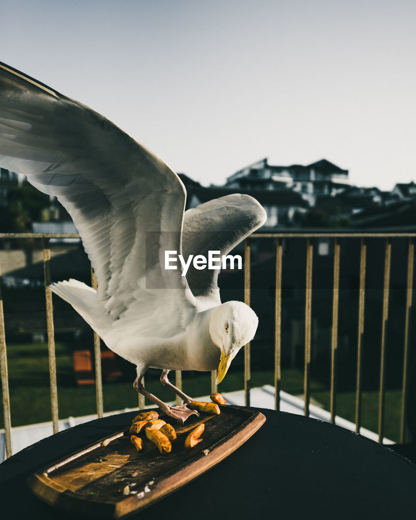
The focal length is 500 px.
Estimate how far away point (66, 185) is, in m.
0.833
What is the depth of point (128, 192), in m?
0.845
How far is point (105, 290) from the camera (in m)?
0.928
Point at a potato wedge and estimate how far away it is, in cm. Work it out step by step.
Pixel: (204, 407)
Endpoints: (187, 404), (219, 410)
Span in the image = √((219 - 187)² + (410 - 404)²) = 33 px
True span ≈ 5.8 cm
Distance from the camera = focal length · true span / span in the image = 500 · 5.8 / 33 = 87.9 cm
